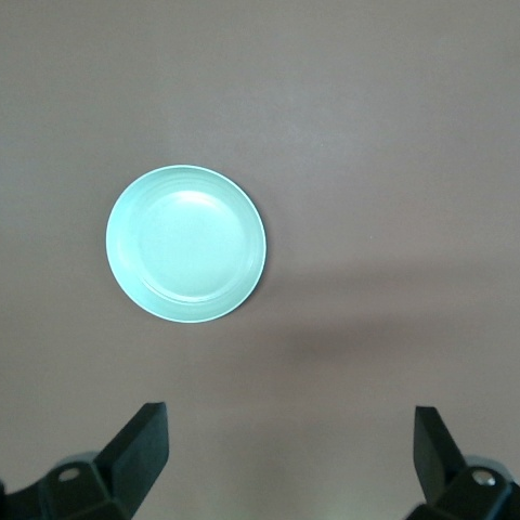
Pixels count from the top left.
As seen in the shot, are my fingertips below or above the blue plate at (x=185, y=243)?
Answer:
below
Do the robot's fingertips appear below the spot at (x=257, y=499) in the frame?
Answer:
no
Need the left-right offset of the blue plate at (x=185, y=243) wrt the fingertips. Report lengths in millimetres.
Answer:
left 161 millimetres
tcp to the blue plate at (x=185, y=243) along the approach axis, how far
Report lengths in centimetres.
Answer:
38 centimetres
